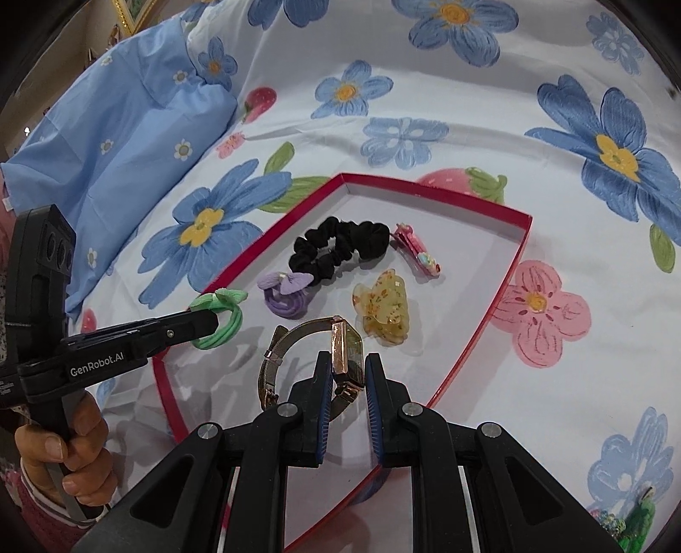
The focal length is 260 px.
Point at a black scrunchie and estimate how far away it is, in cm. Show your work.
Position in the image: (367, 237)
Edges: (289, 265), (383, 224)
Apparent size = √((383 − 289)² + (265 − 224)²) = 103 px
True size ≈ 8.7 cm
Depth = focal length × true size / apparent size = 260 × 8.7 / 103 = 22.0 cm
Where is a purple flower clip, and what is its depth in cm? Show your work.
Position in the image: (287, 298)
Edges: (285, 273), (285, 317)
Apparent size = 317 − 273 = 44 px
True size ≈ 3.5 cm
Depth = focal length × true size / apparent size = 260 × 3.5 / 44 = 20.7 cm
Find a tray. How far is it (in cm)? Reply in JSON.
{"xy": [476, 238], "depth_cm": 19.1}
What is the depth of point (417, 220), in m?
0.22
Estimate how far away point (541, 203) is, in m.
0.18
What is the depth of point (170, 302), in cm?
25.8
